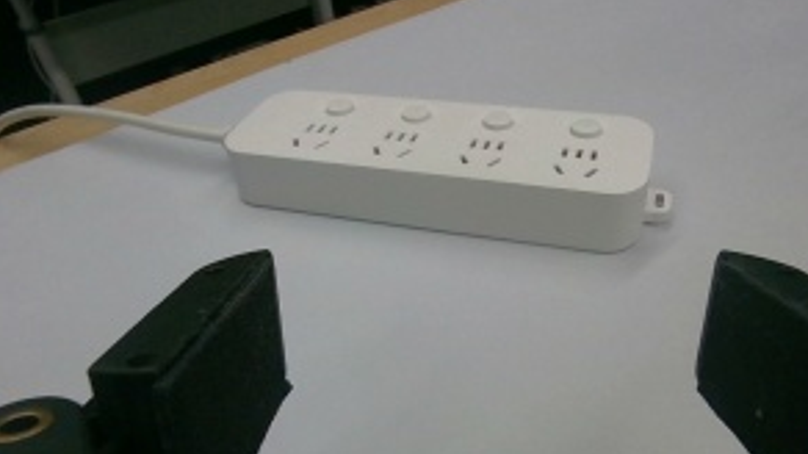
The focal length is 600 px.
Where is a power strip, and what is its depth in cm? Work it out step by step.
Location: (488, 170)
Endpoints: (227, 149), (646, 187)
Apparent size = sqrt((646 - 227)^2 + (187 - 149)^2) = 421 px
True size ≈ 19.6 cm
Distance = focal length * true size / apparent size = 600 * 19.6 / 421 = 27.9 cm
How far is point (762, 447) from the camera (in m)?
0.092
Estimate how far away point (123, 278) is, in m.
0.276
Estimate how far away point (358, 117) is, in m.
0.306
